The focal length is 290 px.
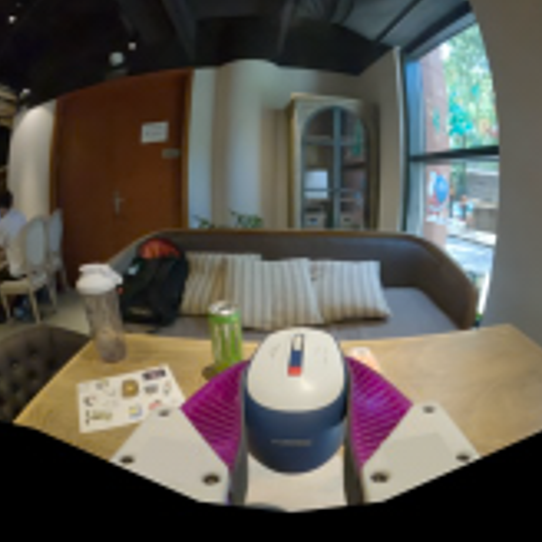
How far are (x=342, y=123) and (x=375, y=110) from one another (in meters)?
0.40

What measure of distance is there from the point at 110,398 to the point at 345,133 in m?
2.78

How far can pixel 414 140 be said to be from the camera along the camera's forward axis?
2082 millimetres

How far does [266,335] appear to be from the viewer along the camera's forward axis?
1.16 metres

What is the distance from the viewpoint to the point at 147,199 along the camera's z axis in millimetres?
2898

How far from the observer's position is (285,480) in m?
0.31

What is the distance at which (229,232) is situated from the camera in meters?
1.61

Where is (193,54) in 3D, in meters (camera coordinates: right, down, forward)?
(-0.654, -1.679, 1.740)

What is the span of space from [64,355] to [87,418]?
467 millimetres

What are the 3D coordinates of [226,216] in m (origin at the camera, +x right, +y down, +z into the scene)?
(-0.455, -0.544, 2.863)

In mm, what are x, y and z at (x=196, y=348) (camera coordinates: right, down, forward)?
(-174, 181, 643)

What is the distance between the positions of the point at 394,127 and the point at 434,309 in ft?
5.86

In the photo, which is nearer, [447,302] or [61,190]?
[447,302]

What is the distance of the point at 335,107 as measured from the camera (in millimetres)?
2405

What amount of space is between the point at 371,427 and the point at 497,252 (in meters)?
1.51

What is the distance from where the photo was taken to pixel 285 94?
2750mm

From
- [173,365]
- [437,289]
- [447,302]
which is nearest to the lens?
[173,365]

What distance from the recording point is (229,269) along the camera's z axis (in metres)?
1.43

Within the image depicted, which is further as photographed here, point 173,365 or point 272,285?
point 272,285

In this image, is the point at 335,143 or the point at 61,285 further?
the point at 61,285

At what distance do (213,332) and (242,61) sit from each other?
3.09 meters

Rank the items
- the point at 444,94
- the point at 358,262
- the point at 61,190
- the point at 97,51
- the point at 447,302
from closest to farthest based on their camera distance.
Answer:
the point at 447,302 < the point at 358,262 < the point at 444,94 < the point at 97,51 < the point at 61,190

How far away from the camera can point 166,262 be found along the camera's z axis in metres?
1.50
